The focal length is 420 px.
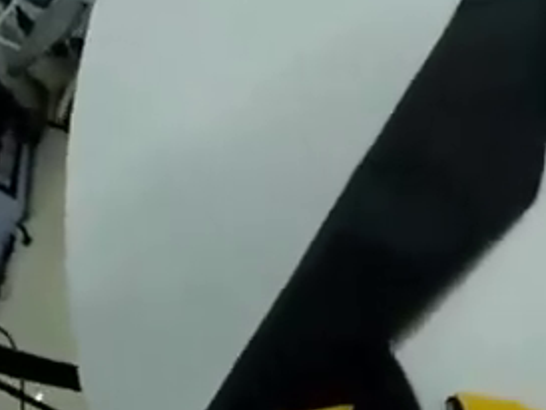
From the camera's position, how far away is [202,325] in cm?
17.0

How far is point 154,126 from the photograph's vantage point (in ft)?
0.808

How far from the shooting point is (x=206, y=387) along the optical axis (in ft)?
0.516

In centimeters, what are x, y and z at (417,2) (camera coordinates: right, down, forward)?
(7.2, -11.1, 20.1)

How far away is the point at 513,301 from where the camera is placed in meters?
0.119

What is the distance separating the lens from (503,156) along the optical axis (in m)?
0.134

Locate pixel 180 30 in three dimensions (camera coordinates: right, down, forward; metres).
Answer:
(-0.075, -0.125, 0.290)

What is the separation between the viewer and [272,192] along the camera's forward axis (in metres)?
0.183

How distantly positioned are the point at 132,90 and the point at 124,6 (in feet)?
0.524

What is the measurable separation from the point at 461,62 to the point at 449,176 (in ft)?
0.183

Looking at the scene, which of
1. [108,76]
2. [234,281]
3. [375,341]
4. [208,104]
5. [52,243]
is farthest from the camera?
[52,243]

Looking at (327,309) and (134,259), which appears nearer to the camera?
(327,309)

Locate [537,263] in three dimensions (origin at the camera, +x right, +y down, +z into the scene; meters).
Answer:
(0.087, 0.020, 0.120)

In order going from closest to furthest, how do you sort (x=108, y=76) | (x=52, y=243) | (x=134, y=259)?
1. (x=134, y=259)
2. (x=108, y=76)
3. (x=52, y=243)

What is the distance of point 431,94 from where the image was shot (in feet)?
0.501

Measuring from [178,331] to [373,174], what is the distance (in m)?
0.105

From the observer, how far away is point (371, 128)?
175mm

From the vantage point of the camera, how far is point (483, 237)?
13.0 centimetres

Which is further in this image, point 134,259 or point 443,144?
point 134,259

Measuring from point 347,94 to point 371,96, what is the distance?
0.012 m

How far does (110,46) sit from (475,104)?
31.5cm

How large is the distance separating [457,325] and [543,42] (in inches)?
4.90

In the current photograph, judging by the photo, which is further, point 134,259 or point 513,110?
point 134,259
